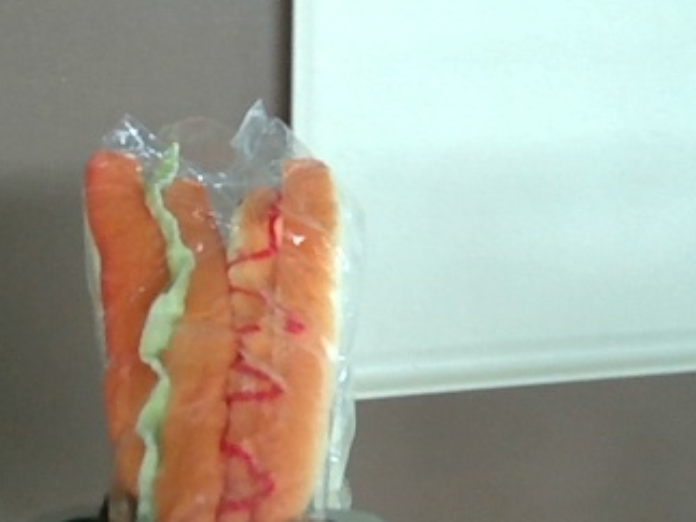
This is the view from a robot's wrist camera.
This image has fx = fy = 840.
Is it pixel column 253, row 186 or pixel column 322, row 3 that's closer to the camera? Answer in JSON.
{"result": "pixel column 253, row 186"}
Is it pixel column 539, row 320 or pixel column 354, row 91 that's closer to the camera? Answer in JSON.
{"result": "pixel column 354, row 91"}
Is pixel column 434, row 492 at less than 100 cm from the camera? Answer in JSON.
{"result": true}
